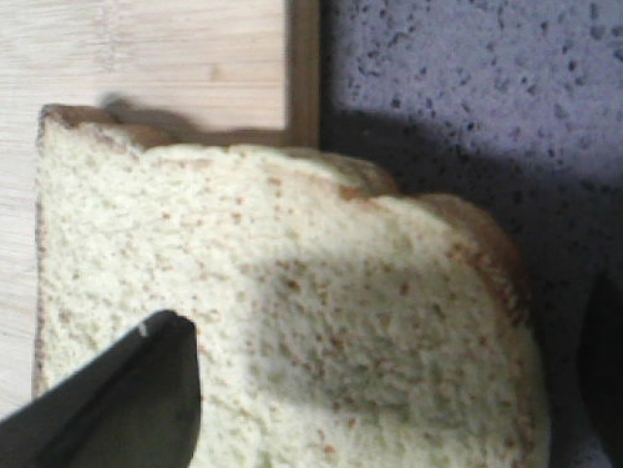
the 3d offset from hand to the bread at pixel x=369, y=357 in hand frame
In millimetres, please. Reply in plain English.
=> It needs 4 mm to the left, 10 mm down and 11 mm forward.
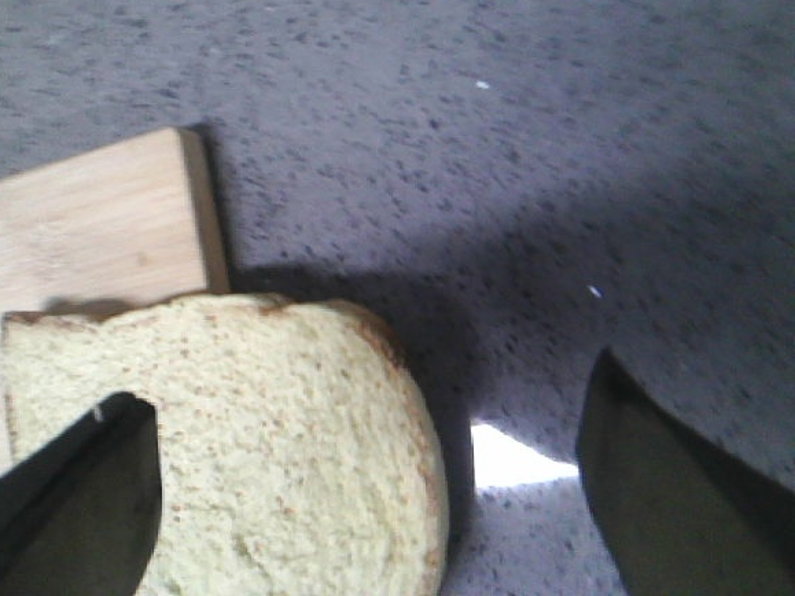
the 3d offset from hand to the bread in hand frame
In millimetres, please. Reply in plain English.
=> It needs 17 mm to the left, 63 mm down and 62 mm forward.
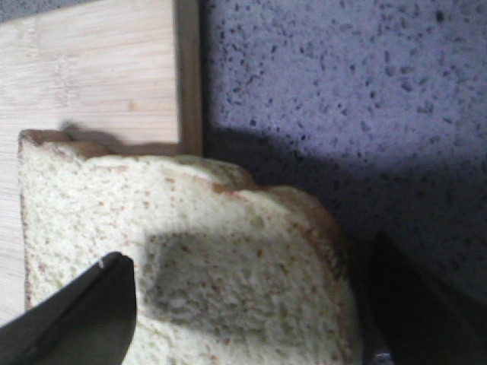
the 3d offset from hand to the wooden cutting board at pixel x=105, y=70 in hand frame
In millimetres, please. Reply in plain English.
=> It needs 59 mm to the left, 56 mm up and 61 mm forward.
